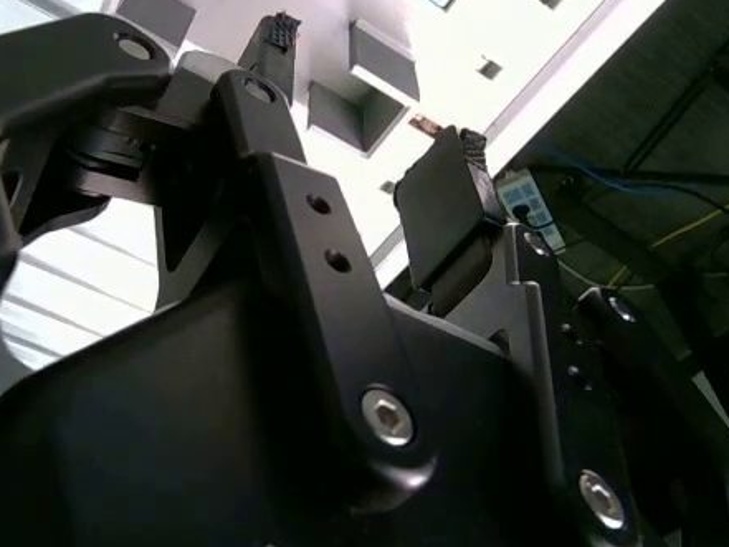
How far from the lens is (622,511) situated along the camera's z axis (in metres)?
0.081

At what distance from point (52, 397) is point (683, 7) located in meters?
1.247

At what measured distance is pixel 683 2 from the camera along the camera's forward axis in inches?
42.61

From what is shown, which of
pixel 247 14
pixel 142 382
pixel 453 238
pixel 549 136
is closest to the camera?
pixel 142 382

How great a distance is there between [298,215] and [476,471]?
0.039 meters

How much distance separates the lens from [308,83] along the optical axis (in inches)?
11.91

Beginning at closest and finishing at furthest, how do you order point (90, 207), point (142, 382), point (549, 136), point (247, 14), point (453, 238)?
point (142, 382) → point (90, 207) → point (453, 238) → point (247, 14) → point (549, 136)

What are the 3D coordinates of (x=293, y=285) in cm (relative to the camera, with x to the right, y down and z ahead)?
(-0.9, 0.1, 7.9)

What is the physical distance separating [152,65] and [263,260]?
0.041 metres

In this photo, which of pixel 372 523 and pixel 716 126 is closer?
pixel 372 523

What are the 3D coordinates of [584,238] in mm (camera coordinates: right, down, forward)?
(456, -74, 1409)

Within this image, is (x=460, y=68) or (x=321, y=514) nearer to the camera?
(x=321, y=514)

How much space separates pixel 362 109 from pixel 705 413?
0.736ft

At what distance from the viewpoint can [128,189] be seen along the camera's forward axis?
0.110 metres

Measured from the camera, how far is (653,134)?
1253 millimetres

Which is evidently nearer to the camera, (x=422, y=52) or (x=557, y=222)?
(x=422, y=52)

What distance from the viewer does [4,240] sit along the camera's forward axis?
0.206 feet

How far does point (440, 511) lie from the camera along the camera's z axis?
0.245 feet

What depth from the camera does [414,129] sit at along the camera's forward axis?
12.94 inches

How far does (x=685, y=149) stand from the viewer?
128.1 centimetres

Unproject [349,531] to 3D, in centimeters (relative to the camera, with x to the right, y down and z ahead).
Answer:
(-0.2, 2.6, 6.7)

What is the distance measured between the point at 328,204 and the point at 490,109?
249 millimetres

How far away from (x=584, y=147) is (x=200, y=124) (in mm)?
1260
